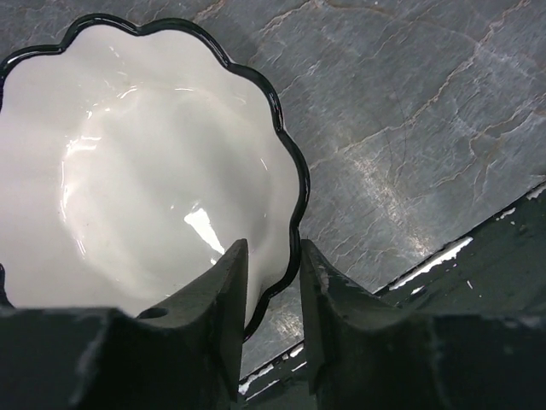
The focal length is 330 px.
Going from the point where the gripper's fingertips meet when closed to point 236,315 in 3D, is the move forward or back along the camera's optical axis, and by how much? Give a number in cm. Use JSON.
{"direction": "back", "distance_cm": 4.2}

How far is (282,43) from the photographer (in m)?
0.162

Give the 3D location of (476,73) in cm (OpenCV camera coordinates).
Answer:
(9.6, -6.3, 15.9)

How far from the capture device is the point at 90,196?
0.571ft

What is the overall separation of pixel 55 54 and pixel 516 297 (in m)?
0.237

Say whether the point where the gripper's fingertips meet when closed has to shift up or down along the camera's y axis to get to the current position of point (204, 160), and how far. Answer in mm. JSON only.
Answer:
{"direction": "up", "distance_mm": 42}

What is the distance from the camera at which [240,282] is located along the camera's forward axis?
0.118 meters

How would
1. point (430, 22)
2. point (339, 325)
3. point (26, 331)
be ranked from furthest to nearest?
point (430, 22) > point (339, 325) > point (26, 331)

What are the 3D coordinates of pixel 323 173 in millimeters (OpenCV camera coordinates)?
(23, -15, 169)

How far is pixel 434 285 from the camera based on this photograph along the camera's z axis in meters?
0.172

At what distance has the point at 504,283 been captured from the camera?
169 millimetres

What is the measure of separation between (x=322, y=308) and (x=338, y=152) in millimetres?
102

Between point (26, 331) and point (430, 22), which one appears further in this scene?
point (430, 22)

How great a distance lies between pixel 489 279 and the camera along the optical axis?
0.557 ft

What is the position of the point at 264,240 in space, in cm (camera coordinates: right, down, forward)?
(-0.7, 1.8, 17.2)

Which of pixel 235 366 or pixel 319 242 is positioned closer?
pixel 235 366

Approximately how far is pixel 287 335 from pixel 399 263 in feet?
0.232

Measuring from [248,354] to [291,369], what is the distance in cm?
2.5

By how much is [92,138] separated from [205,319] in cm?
13.8

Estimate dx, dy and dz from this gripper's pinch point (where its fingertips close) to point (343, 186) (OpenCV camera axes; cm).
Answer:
(3.5, -2.8, 2.0)

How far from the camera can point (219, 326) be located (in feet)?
0.253

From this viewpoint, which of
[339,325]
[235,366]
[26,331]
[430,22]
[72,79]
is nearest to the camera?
[26,331]

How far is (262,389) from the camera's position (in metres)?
0.184

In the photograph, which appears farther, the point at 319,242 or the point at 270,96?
the point at 319,242

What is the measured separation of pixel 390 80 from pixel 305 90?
0.136ft

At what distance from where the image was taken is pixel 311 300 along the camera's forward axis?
10.3cm

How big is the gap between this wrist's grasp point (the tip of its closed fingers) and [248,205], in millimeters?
32
